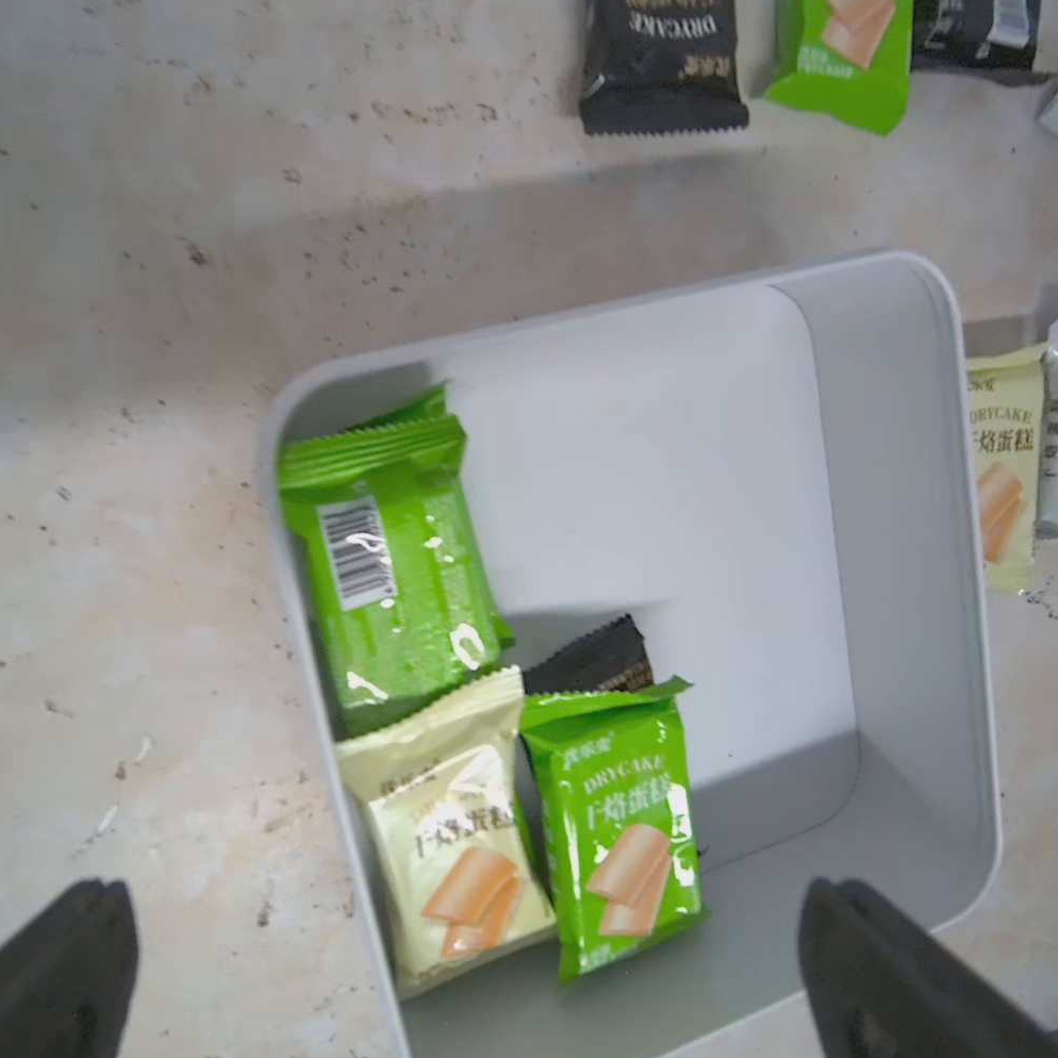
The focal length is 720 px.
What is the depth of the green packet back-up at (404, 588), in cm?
17.7
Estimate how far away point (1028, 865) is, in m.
0.29
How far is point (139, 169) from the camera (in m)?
0.19
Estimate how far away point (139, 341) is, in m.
0.19
